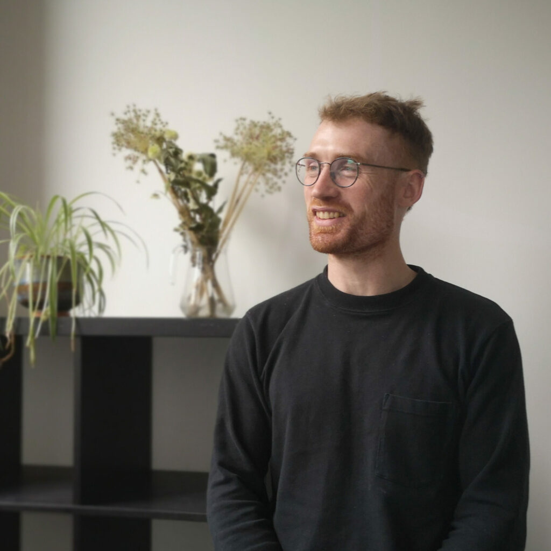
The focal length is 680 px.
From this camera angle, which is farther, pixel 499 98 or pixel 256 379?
pixel 499 98

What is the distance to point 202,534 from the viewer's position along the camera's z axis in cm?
212

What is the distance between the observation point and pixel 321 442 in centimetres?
139

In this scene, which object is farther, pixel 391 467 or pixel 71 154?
pixel 71 154

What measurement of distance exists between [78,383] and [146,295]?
1.39ft

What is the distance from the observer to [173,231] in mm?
2154

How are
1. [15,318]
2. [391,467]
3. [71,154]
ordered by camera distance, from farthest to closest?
[71,154], [15,318], [391,467]

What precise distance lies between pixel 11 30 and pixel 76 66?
252 millimetres

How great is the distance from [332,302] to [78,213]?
1080mm

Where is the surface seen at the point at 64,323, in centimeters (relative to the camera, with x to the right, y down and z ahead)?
(-57, 13, 183)

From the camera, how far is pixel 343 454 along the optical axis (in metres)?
1.37

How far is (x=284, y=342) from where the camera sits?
1470 millimetres

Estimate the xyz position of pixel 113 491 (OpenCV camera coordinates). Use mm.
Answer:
(-449, 600, 1896)

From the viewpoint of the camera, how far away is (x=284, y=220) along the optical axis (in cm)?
207

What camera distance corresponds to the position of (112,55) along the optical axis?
219 cm

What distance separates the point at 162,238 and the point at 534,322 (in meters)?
1.13

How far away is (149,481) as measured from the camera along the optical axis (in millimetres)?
2020

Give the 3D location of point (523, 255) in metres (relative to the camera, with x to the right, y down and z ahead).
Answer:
(0.70, -0.06, 1.92)

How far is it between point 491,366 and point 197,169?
1071 mm

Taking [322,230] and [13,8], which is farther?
[13,8]

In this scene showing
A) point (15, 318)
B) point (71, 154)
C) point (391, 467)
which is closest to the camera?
point (391, 467)

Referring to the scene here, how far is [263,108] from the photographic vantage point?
2080mm

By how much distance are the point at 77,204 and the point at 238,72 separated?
2.16 ft
